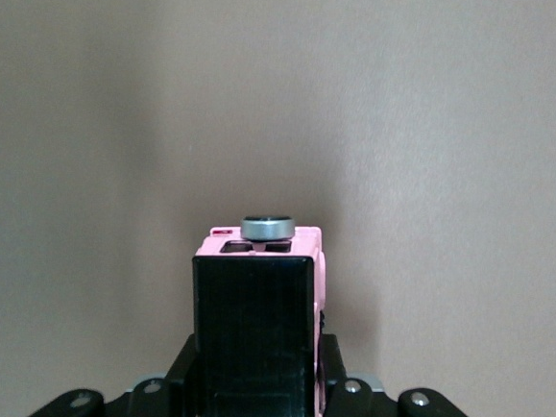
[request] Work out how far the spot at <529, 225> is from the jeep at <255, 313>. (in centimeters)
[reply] 13.3
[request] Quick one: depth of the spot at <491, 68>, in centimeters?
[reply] 16.3
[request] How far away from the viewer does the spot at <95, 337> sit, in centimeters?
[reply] 19.0
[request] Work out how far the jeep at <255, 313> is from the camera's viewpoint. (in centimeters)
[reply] 12.0
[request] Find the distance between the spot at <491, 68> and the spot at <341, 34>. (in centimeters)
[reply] 6.9
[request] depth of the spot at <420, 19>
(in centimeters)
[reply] 16.5
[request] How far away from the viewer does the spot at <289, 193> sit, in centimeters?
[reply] 17.6
